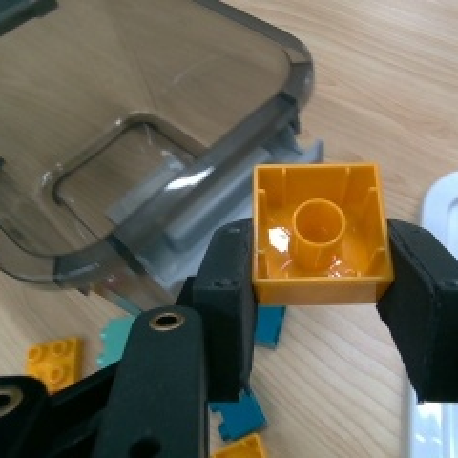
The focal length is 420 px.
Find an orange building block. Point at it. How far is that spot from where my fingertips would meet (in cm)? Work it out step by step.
Where the fingertips would meet: at (318, 252), depth ≈ 11.2 cm
Orange building block: at (54, 357), depth ≈ 25.5 cm
Ahead = object depth - fingertip depth = 25.5 - 11.2 = 14.3 cm
Right of the fingertips ≈ -15.2 cm
Down from the fingertips ≈ 7.3 cm
Distance = √(ahead² + right² + down²) = √(14.3² + (-15.2)² + 7.3²) = 22.1 cm
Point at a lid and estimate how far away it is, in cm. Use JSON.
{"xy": [77, 109], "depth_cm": 34.9}
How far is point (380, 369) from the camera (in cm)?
24.0
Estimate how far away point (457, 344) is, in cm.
7.3
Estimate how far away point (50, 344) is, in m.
0.260
